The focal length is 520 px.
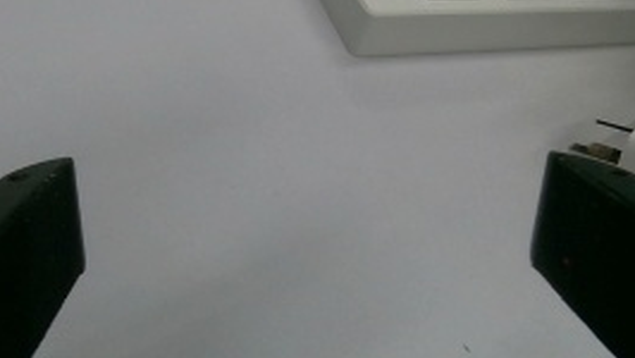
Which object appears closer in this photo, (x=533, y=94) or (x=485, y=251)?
(x=485, y=251)

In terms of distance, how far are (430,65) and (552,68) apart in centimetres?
6.9

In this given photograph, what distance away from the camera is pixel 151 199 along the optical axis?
16.8 cm

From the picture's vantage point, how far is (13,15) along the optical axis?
20.0 cm

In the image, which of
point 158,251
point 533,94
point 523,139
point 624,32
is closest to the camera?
point 158,251

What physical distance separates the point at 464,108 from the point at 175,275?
0.489 feet

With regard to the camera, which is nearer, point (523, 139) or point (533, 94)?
point (523, 139)

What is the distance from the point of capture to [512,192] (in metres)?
0.21

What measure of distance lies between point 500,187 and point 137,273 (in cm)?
14.2

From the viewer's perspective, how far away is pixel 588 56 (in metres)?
0.29

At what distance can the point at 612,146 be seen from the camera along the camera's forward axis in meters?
0.23

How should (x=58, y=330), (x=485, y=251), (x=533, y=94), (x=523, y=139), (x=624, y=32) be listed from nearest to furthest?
(x=58, y=330)
(x=485, y=251)
(x=523, y=139)
(x=533, y=94)
(x=624, y=32)

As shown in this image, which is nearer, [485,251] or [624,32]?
[485,251]

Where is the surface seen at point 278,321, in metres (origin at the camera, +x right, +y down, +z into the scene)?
(-0.012, 0.042, 0.156)

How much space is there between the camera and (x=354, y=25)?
0.770ft

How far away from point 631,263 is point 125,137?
153 millimetres

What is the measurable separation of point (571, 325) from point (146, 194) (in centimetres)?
14.6

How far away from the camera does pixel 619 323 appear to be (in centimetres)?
8.4

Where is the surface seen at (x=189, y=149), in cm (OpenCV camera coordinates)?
(-4.7, -1.1, 18.4)

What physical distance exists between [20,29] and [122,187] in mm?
90

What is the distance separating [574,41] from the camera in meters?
0.29

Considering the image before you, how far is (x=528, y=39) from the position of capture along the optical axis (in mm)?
273

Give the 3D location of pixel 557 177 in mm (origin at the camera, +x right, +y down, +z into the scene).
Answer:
(40, 0, 94)
